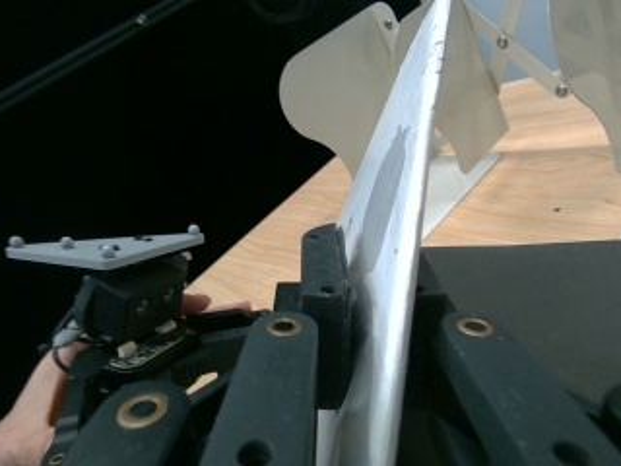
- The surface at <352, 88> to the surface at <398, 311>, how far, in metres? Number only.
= 0.357
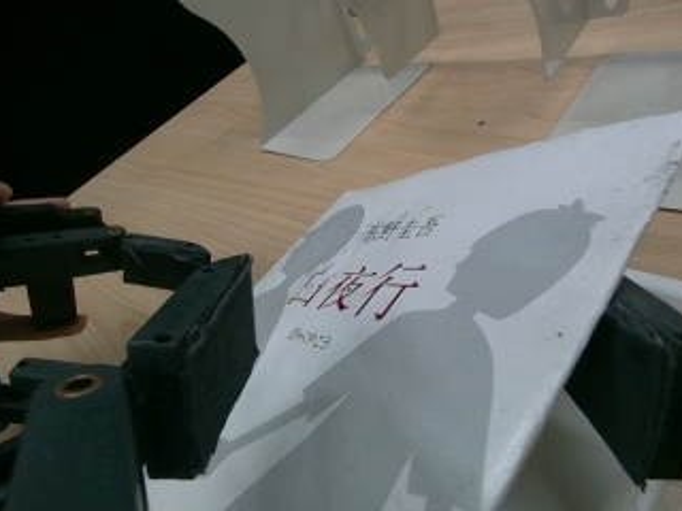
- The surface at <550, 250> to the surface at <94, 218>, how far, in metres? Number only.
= 0.215
